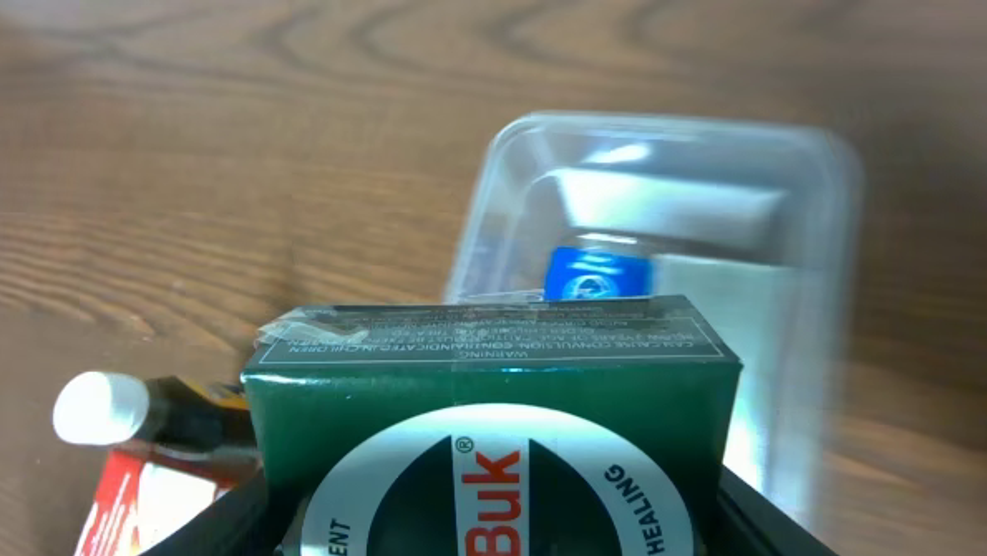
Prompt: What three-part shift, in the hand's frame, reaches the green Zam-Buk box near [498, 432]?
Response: 0.0 cm to the right, 2.8 cm up and 1.8 cm back from the fingertips.

